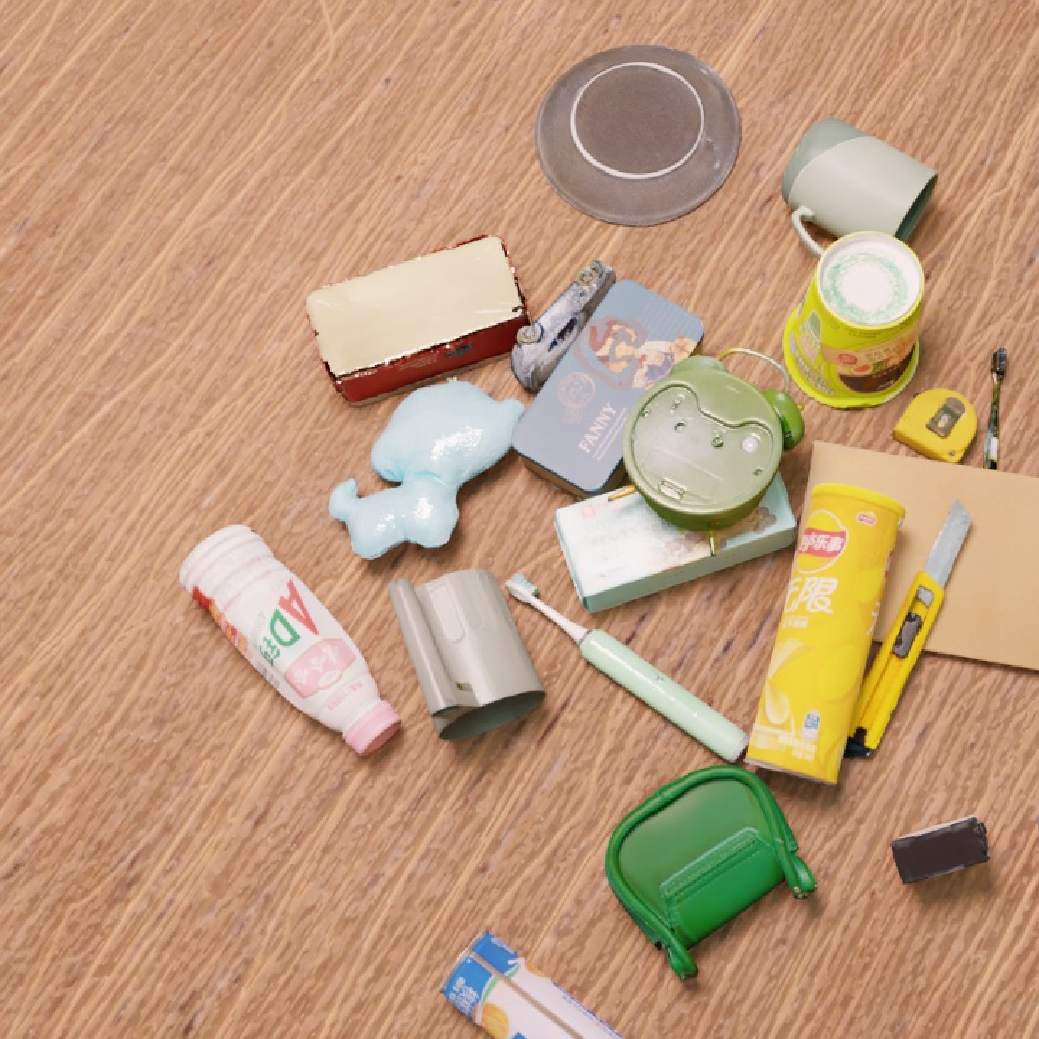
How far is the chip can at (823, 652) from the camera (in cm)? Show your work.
Edges: (857, 486), (788, 774)
Physical size parallel to the image plane: about 21.7 cm
Apparent size = sqrt((857 - 788)^2 + (774 - 486)^2) = 296 px
Focal length: about 1320 px
Distance = focal length * physical size / apparent size = 1320 * 21.7 / 296 = 96.8 cm
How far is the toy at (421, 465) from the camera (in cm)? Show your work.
Edges: (486, 393), (360, 557)
Physical size parallel to the image plane: about 16.2 cm
Apparent size = sqrt((486 - 360)^2 + (557 - 393)^2) = 207 px
Distance = focal length * physical size / apparent size = 1320 * 16.2 / 207 = 103.3 cm
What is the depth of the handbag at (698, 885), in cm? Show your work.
Edges: (627, 914), (779, 806)
Physical size parallel to the image plane: about 13.2 cm
Apparent size = sqrt((779 - 627)^2 + (914 - 806)^2) = 186 px
Distance = focal length * physical size / apparent size = 1320 * 13.2 / 186 = 93.7 cm
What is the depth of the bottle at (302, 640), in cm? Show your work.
Edges: (200, 541), (386, 742)
Physical size parallel to the image plane: about 20.4 cm
Apparent size = sqrt((386 - 200)^2 + (742 - 541)^2) = 274 px
Distance = focal length * physical size / apparent size = 1320 * 20.4 / 274 = 98.3 cm
